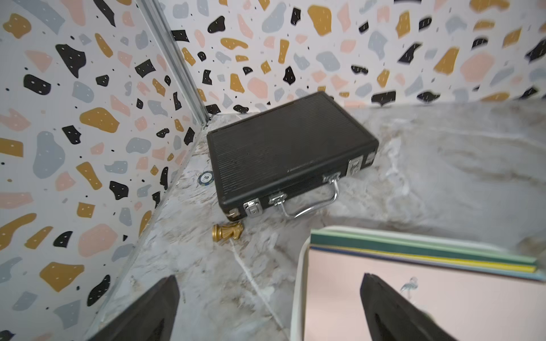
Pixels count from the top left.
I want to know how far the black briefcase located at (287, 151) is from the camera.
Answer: 353 mm
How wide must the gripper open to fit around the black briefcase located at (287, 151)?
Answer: 291 mm
